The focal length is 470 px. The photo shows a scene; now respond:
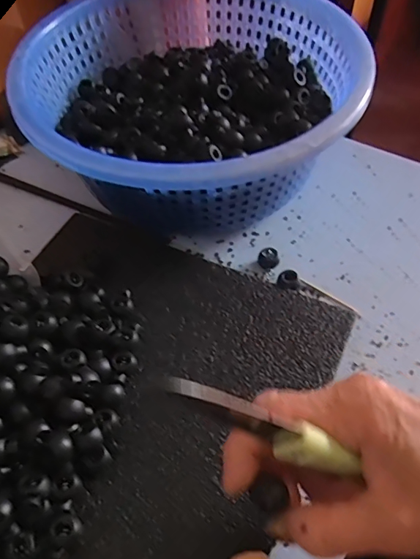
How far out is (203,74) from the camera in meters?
0.39

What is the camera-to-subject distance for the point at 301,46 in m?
0.44

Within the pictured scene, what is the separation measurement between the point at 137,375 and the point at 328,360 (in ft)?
0.42

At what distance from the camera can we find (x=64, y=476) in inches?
10.40

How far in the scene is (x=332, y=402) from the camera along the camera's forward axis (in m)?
0.20

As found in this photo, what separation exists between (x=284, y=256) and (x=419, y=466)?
0.22 m

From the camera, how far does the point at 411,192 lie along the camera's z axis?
0.42m

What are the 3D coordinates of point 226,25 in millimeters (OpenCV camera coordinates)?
(17, -253, 475)

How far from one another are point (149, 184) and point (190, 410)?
0.15 meters

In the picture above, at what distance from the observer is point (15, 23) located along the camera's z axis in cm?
63.0

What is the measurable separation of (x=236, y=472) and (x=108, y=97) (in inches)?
13.06

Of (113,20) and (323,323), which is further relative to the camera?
(113,20)

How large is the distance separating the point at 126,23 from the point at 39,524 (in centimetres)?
44.6

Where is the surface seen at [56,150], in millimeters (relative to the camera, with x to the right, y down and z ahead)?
(-100, -85, 312)

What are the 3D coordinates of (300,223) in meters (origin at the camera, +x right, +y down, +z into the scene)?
(0.078, -0.048, 0.405)

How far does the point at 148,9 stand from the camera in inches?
18.31

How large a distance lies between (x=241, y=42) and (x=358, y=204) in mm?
208

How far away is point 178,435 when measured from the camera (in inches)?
11.38

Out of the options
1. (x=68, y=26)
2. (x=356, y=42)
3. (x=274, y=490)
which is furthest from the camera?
(x=68, y=26)

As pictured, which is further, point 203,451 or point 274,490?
point 203,451

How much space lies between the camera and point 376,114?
5.319 feet

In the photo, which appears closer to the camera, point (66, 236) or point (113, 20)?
point (66, 236)

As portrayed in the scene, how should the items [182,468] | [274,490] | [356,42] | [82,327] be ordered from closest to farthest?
[274,490]
[182,468]
[82,327]
[356,42]
